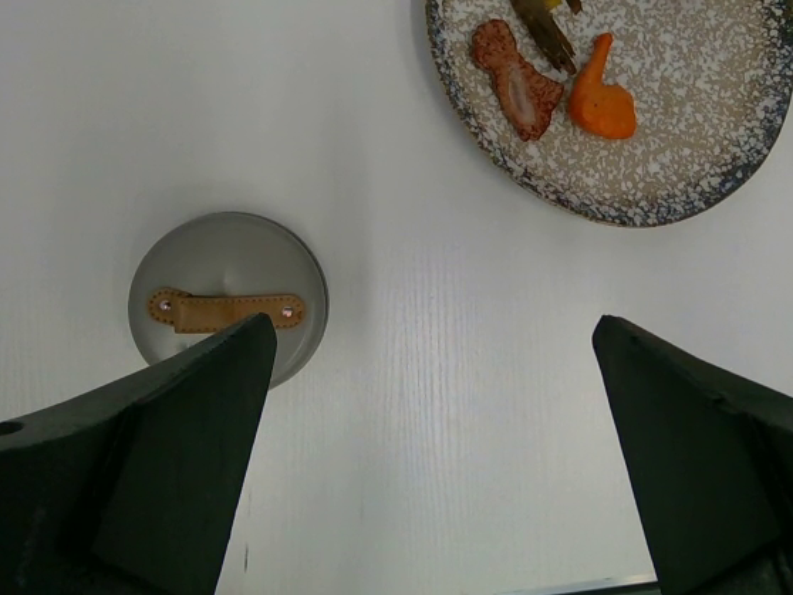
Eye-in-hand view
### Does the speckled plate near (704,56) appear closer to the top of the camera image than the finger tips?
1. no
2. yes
2.

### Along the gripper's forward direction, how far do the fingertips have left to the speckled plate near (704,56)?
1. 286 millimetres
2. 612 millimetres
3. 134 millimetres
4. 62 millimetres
1.

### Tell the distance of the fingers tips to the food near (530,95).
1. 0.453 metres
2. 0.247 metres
2.

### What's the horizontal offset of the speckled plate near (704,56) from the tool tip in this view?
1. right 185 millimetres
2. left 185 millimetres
1.

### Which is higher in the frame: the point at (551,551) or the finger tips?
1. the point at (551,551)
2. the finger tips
2.

